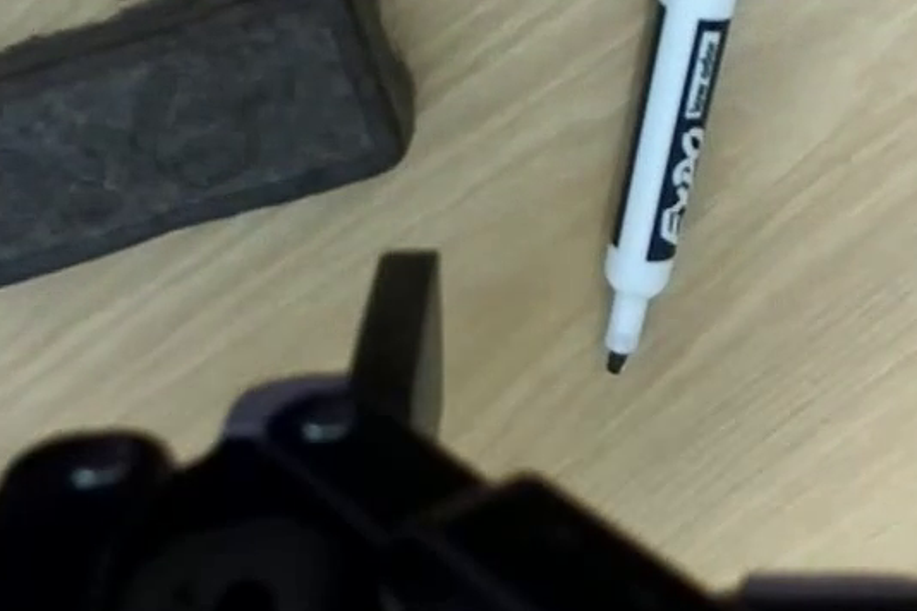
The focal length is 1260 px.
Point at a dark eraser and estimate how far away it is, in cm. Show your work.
Position in the image: (126, 127)
Edge pixels: (92, 24), (160, 236)
Span in the image = √((160 − 92)² + (236 − 24)²) = 223 px
Physical span ≈ 5.1 cm
Depth = focal length × physical span ÷ span in the image = 1260 × 5.1 ÷ 223 = 28.8 cm
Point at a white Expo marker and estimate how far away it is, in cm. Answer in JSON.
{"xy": [670, 138], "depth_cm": 29.9}
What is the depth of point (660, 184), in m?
0.30
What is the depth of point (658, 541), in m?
0.36
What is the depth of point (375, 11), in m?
0.29
